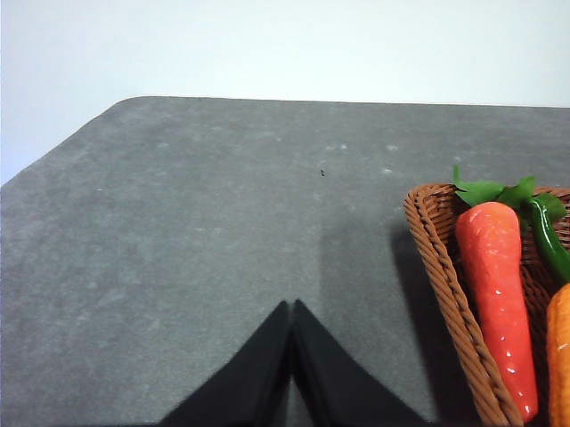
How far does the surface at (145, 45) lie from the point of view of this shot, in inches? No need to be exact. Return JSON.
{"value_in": 27}
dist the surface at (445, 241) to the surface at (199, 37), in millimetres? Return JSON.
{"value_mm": 551}
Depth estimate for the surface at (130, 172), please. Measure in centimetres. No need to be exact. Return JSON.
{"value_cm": 47}
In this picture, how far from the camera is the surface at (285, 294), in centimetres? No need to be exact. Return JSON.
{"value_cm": 31}
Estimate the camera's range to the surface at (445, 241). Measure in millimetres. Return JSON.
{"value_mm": 314}
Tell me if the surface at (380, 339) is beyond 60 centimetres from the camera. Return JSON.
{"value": false}
